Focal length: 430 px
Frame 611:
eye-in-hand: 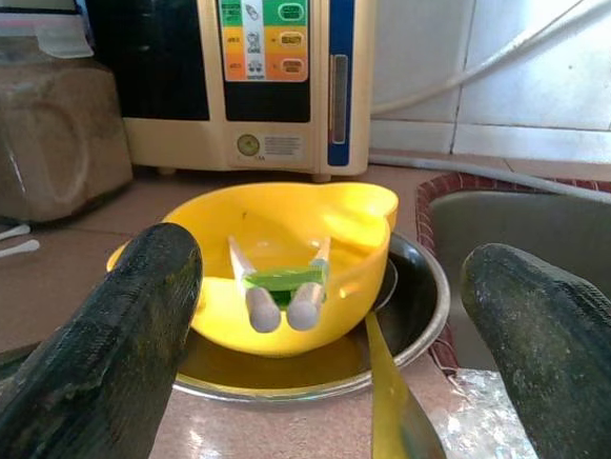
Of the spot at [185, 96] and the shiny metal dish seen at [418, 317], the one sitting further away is the spot at [185, 96].
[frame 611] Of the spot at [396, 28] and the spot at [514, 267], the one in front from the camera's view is the spot at [514, 267].
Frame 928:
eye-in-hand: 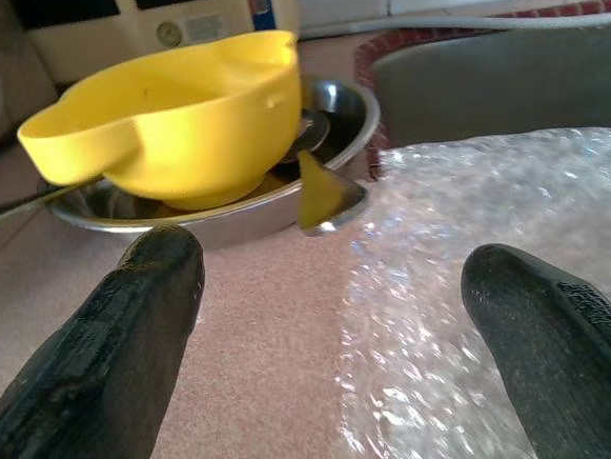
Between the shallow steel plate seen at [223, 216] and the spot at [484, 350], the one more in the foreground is the spot at [484, 350].
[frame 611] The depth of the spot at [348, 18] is 30.5 cm.
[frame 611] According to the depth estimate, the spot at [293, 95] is 33.2 cm from the camera.
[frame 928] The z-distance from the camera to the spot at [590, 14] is 38.5 cm.
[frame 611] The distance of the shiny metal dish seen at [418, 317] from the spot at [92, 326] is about 15.2 cm.
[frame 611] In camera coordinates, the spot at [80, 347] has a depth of 6.1 cm.
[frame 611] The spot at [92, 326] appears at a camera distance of 6.4 cm.
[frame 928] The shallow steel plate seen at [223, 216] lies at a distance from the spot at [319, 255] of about 3.9 cm.
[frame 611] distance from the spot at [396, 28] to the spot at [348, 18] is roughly 16.3 cm
